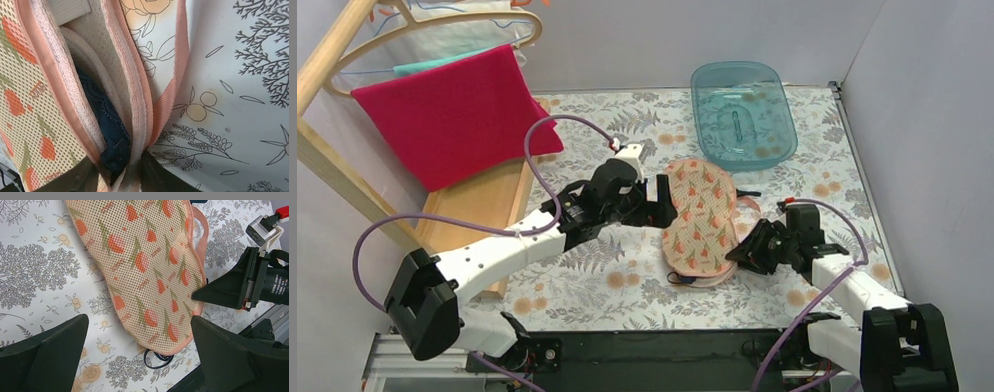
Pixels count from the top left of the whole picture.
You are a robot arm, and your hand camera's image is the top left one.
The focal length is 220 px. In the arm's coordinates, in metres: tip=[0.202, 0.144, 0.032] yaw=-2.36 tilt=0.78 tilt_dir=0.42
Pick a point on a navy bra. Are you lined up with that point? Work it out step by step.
Navy bra: at (105, 123)
Going straight down, the gripper lands at: (139, 140)
Offset right in the image ~ -0.004 m
Offset up in the image ~ 0.028 m
Image right, in the arm's axes = (cos(yaw), sin(yaw)) = (cos(-2.36), sin(-2.36)) = (-0.710, -0.704)
Image up, in the arm's axes = (-sin(yaw), cos(yaw)) = (0.704, -0.710)
Move = offset right * image right + offset up * image up = -0.004 * (-0.710, -0.704) + 0.028 * (0.704, -0.710) = (0.023, -0.017) m
Goal = tip + move = (0.202, 0.144) + (0.023, -0.017) = (0.225, 0.127) m
Length of the move = sqrt(0.023**2 + (-0.017)**2) = 0.029 m
Lined up (within 0.02 m)? 0.029 >= 0.02, so no
